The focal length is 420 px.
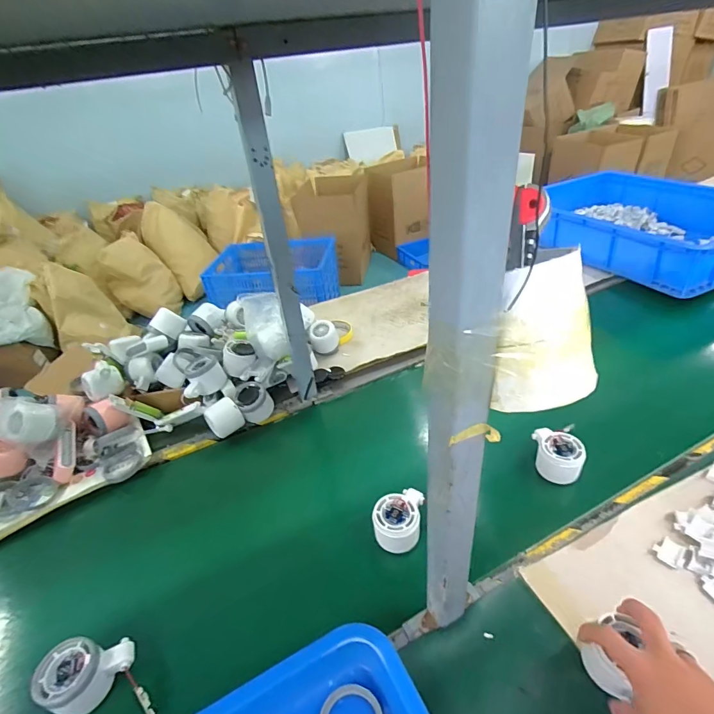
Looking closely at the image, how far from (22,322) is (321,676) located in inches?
88.31

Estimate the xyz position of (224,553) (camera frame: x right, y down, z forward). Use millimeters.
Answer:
(-215, 318, 674)

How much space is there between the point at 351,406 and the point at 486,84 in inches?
26.51

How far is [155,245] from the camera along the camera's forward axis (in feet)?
8.144

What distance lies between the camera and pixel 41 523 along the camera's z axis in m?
0.613

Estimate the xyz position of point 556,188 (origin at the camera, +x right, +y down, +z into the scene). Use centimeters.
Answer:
(67.6, -57.4, 141.4)

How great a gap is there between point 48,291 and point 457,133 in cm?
239.8

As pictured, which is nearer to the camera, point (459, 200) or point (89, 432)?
point (459, 200)

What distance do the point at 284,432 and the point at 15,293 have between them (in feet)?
6.077

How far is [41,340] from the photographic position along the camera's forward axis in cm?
210.5

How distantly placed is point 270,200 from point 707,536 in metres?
0.682

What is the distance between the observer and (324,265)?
2192 millimetres

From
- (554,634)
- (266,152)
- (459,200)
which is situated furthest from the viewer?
(266,152)

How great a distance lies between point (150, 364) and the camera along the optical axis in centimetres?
77.4

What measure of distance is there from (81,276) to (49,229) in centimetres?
38.5

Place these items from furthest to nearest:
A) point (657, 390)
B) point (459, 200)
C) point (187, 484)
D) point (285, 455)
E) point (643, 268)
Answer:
point (643, 268)
point (657, 390)
point (285, 455)
point (187, 484)
point (459, 200)

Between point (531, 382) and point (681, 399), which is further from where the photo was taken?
point (681, 399)

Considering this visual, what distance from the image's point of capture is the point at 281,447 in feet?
2.464

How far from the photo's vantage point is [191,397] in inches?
27.86

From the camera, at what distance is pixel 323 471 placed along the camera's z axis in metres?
0.766

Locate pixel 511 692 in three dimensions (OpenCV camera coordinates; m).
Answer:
(0.151, 0.328, 0.406)

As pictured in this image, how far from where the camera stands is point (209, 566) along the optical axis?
65.7 centimetres

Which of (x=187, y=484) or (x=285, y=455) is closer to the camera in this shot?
(x=187, y=484)
